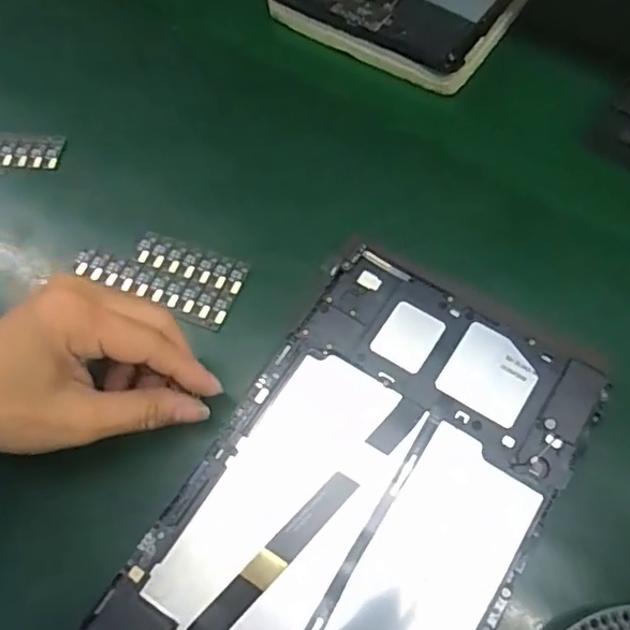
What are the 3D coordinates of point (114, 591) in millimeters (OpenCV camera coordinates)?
(-85, 121, 267)

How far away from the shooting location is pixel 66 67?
933mm

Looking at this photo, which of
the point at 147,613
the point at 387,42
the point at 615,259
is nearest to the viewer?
the point at 147,613

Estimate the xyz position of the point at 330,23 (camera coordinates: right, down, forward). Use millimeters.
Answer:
(13, -198, 418)

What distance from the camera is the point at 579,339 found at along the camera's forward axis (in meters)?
0.30

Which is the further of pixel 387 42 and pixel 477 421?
pixel 387 42

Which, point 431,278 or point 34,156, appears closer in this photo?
point 431,278

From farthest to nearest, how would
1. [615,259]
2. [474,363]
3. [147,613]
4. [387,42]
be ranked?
[387,42], [615,259], [474,363], [147,613]

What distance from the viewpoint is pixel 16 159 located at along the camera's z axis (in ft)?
1.32

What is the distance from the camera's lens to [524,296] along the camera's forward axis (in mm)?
312

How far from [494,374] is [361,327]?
2.76 inches

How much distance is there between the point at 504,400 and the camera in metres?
0.28

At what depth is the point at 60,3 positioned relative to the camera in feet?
2.65

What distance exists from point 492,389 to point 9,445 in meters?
0.22

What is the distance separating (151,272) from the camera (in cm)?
36.1

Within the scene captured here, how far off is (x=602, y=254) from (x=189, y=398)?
24.0cm

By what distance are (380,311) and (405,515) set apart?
8.70 inches

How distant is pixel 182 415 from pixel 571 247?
0.23 meters

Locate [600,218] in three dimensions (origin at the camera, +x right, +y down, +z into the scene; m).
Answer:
(0.172, -0.057, 0.344)

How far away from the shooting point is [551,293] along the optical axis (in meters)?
0.32

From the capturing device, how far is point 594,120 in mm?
367

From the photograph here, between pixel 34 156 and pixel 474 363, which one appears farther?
pixel 34 156

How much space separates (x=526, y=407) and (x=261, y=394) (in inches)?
5.05
